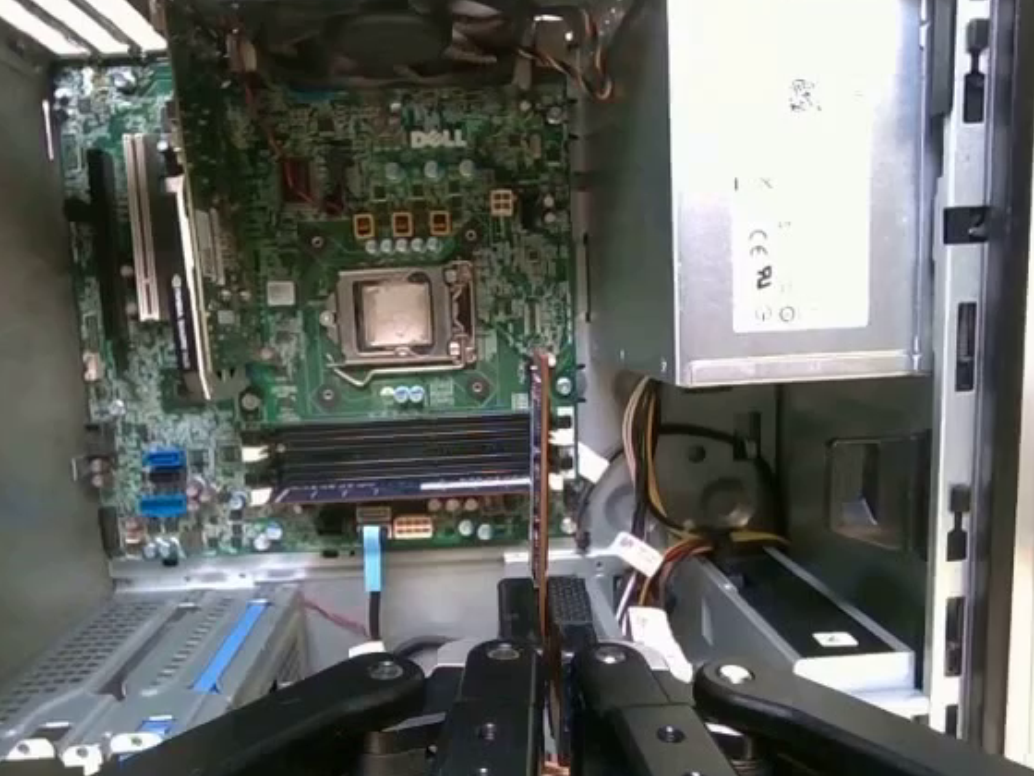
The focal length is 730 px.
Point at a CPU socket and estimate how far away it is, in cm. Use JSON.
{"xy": [397, 316], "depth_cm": 35.6}
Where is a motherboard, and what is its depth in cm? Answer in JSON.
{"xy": [324, 278], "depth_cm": 35.8}
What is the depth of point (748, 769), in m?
0.100
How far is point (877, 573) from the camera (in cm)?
26.8
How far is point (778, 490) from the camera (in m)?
0.385
